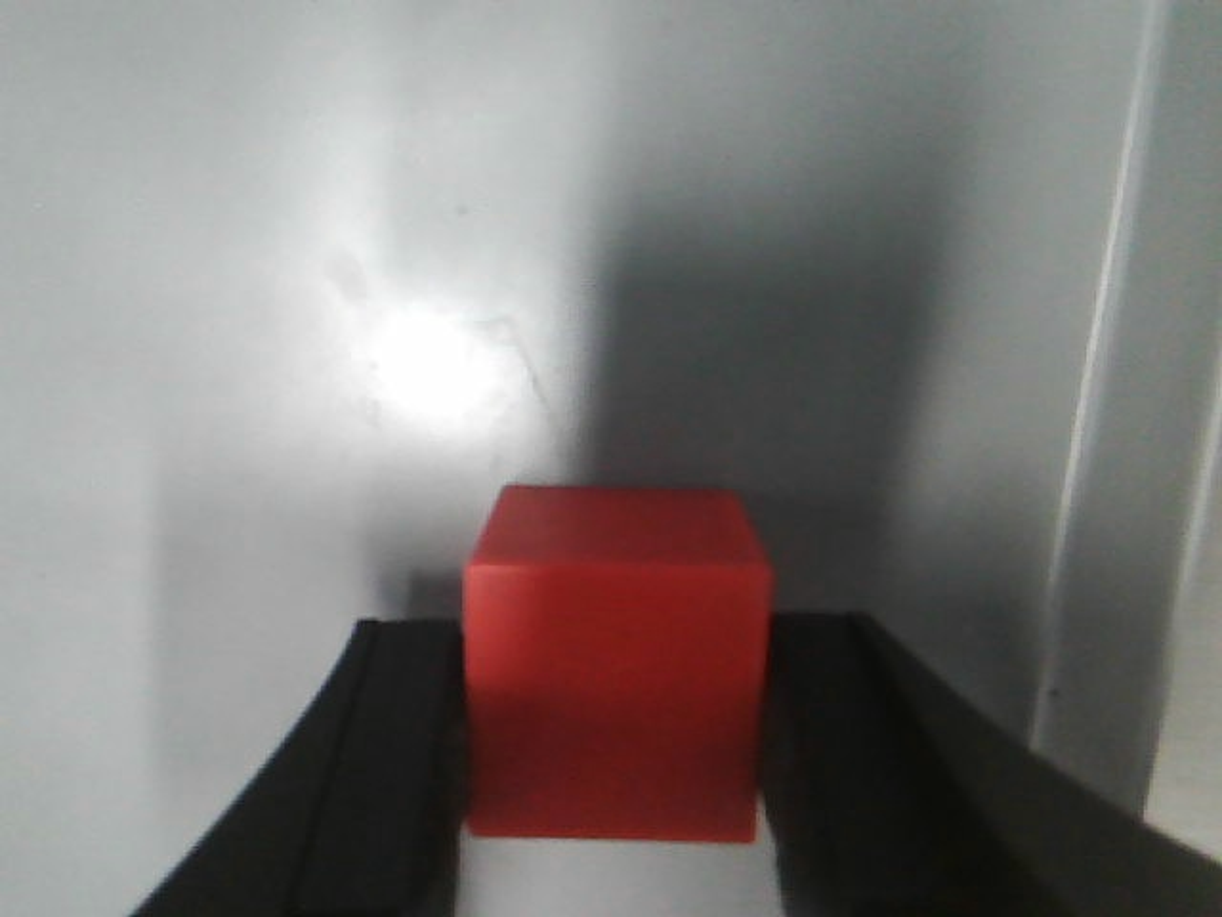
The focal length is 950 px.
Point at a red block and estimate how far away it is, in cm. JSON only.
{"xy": [617, 606], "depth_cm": 10.3}
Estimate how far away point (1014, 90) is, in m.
0.128
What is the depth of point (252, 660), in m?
0.146
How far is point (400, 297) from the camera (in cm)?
13.4
